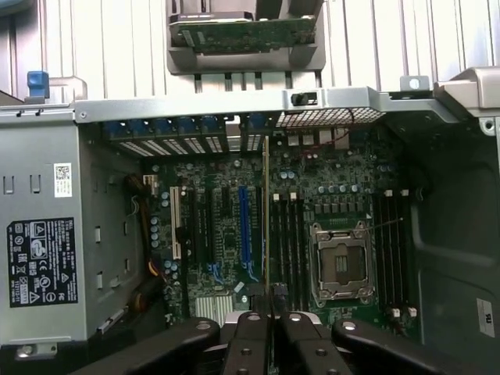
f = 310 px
Can the hand, opened 1.4in, get around the processor socket?
[A] Yes [B] No

[B] No

How far off is the processor socket from whoever took this picture?
[A] 31in [B] 15in [C] 66in [D] 140in

[B] 15in

